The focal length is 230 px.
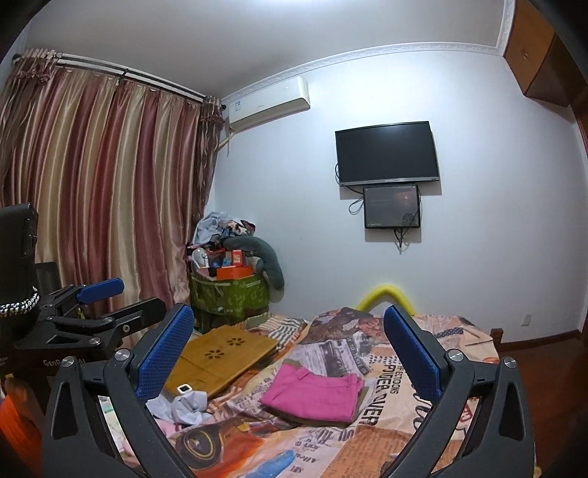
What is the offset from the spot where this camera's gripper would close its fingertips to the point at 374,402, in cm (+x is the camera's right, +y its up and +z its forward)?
(21.6, -35.9, 30.8)

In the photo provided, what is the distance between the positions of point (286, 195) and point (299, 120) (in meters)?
0.692

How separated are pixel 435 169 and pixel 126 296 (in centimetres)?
236.5

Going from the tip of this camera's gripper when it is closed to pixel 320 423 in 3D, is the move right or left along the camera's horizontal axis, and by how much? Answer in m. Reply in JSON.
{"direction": "right", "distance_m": 0.077}

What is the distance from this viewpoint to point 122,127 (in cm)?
127.4

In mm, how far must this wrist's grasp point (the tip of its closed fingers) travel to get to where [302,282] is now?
1780

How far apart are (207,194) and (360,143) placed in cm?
155.2

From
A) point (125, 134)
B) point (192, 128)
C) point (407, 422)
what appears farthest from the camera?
point (192, 128)

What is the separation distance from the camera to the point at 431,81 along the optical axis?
117.5cm

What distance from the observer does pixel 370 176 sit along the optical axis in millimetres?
1474

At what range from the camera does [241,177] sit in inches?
84.57

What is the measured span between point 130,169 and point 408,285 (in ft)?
7.605

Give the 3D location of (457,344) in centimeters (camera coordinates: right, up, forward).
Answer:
(57.1, -33.6, 54.7)

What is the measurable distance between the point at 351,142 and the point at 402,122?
1.402 ft

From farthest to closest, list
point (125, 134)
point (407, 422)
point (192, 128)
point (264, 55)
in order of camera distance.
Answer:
point (192, 128) → point (264, 55) → point (125, 134) → point (407, 422)

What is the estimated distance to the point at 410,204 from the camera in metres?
1.350

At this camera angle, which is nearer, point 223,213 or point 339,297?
point 339,297

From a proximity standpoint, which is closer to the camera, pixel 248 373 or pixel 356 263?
pixel 248 373

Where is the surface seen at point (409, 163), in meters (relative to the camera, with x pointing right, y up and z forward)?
(0.837, 0.550, 1.323)

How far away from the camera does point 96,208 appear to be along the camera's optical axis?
117.5cm

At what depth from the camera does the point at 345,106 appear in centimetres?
157.0

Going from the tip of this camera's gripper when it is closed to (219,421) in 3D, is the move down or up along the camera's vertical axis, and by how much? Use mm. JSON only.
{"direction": "down", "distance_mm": 404}

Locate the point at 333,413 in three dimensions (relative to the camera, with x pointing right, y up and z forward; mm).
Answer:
(107, -389, 408)

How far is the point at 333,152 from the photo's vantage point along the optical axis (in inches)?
65.90

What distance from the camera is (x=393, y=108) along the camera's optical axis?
1.381 metres

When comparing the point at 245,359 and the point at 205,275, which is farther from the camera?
the point at 205,275

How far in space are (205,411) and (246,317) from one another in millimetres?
1196
